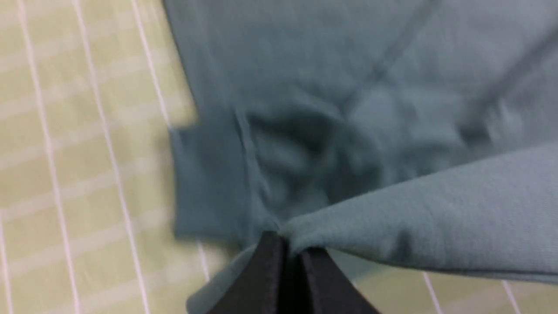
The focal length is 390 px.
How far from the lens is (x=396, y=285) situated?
10.53 inches

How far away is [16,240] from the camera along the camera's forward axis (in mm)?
297

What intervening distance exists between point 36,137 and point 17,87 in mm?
51

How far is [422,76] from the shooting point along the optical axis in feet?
0.976

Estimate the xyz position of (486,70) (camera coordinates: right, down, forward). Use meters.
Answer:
(0.152, -0.068, 0.293)

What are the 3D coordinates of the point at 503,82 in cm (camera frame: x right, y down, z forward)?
(16.2, -5.8, 28.8)

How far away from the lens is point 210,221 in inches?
11.32

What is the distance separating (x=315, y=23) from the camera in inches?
12.60

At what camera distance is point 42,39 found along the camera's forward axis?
0.339 m

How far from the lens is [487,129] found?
0.920 ft

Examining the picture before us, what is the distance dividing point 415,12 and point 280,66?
0.377ft

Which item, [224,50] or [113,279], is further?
[224,50]

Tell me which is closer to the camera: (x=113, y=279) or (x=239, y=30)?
(x=113, y=279)

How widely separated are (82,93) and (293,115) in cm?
17.6

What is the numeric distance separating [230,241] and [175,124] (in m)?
0.102

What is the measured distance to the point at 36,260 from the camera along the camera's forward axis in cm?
29.2

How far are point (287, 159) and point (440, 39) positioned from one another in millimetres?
151

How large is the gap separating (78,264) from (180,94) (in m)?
0.148

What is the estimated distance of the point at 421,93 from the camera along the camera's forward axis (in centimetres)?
29.3

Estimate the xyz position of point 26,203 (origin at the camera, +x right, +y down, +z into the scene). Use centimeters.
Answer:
(-19.5, 3.2, 30.4)
